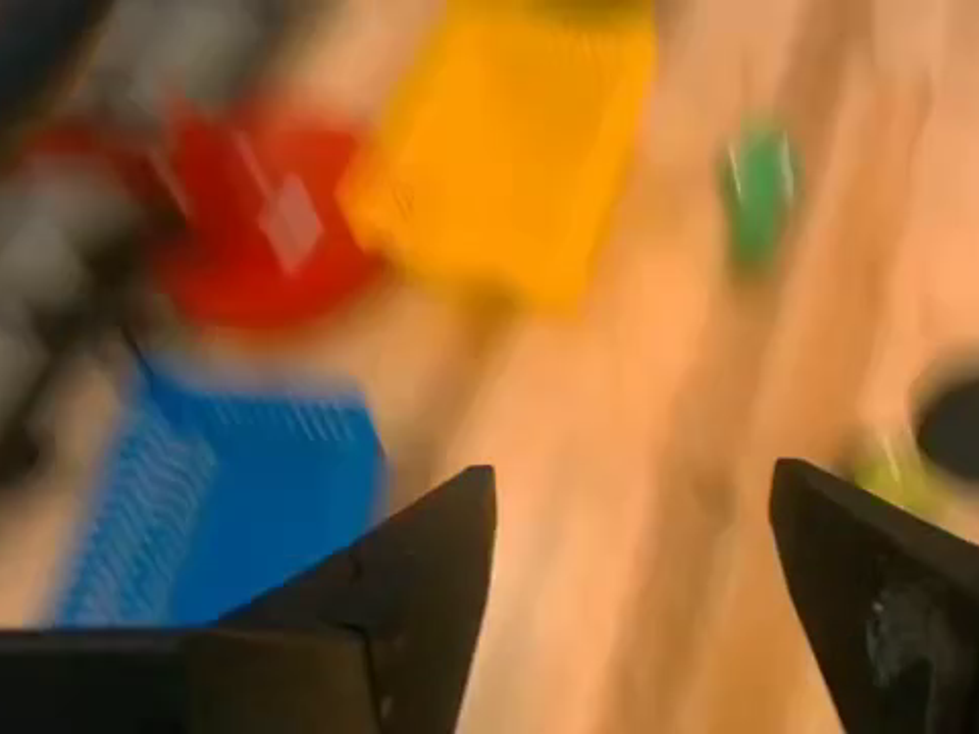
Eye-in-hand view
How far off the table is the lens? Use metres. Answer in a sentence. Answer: The camera is at 0.301 m.
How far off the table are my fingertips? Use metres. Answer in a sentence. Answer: The tips are 0.191 m up.
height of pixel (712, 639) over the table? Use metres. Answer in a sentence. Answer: Its height is 0.000 m.
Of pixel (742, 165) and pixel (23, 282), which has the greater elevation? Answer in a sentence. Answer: Pixel (23, 282) is higher.
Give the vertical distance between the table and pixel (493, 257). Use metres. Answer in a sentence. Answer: Its height is 0.038 m.
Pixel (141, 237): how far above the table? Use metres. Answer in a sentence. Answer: Its height is 0.032 m.
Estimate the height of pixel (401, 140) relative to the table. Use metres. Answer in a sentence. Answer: It's 0.039 m up.
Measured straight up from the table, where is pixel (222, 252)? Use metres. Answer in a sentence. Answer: Its height is 0.026 m.
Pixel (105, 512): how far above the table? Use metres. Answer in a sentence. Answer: It's 0.040 m up.
